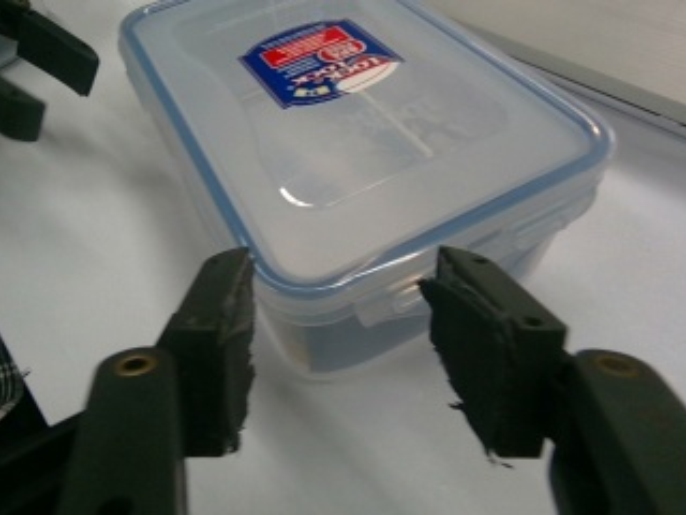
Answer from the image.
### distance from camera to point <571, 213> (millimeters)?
149 mm or so.

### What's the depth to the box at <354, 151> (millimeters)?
The depth is 151 mm.

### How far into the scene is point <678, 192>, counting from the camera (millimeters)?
That's 229 mm.

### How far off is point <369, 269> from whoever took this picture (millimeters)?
Around 127 mm.

